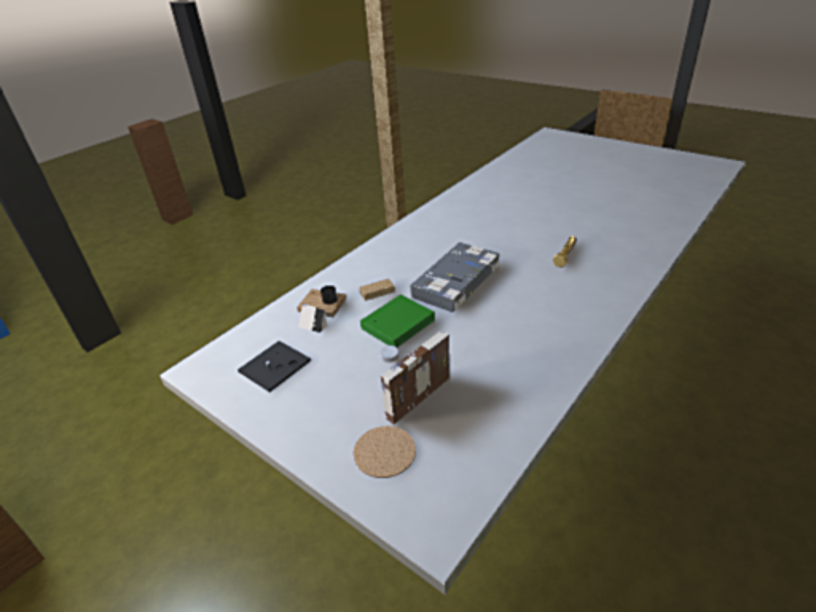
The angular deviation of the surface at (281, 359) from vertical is 89 degrees.
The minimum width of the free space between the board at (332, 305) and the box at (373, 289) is 3.3 cm.
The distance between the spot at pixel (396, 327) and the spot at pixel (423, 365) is 19.5 cm.
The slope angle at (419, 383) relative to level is 90 degrees.
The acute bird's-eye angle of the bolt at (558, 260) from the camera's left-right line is 61 degrees.
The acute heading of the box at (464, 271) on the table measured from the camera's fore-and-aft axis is 37 degrees.
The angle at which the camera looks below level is 37 degrees.
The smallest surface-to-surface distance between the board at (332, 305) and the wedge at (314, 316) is 1.9 cm.
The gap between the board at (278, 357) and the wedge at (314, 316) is 5.9 cm.
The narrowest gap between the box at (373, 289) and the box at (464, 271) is 4.4 cm.
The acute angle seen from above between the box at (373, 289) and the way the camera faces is 69 degrees.
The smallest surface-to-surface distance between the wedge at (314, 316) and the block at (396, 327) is 7.6 cm.
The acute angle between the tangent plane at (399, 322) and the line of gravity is 89 degrees.
